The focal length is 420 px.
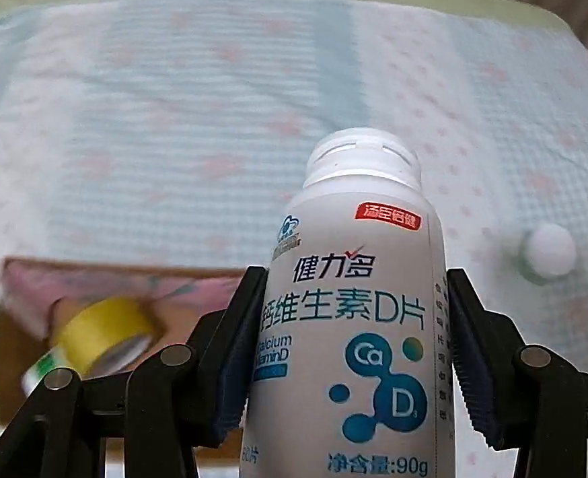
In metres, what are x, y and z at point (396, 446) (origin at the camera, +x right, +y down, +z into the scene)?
(0.018, 0.041, 0.071)

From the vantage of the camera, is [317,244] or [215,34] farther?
[215,34]

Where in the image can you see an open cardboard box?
(14, 367)

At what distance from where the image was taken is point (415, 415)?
7.5 cm

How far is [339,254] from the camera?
0.094 m

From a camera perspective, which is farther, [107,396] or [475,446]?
[475,446]

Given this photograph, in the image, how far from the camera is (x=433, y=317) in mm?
89

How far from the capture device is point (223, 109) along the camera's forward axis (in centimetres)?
53.5

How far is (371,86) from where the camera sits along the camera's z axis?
556 millimetres

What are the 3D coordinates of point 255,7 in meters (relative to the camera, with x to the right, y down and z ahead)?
(-0.076, -0.385, 0.616)

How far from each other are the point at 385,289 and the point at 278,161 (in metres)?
0.436

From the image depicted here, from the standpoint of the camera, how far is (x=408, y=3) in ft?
2.087

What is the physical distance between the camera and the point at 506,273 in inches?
17.92

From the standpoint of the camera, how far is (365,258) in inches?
3.62

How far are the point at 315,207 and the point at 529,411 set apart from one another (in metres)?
0.071

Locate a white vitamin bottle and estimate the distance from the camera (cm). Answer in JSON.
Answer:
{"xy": [350, 334], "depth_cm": 8.1}

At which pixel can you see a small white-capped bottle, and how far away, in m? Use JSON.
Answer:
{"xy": [549, 253], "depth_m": 0.422}

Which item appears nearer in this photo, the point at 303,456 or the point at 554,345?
the point at 303,456

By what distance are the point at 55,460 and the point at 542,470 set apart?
2.88 inches

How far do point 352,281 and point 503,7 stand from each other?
84.9cm
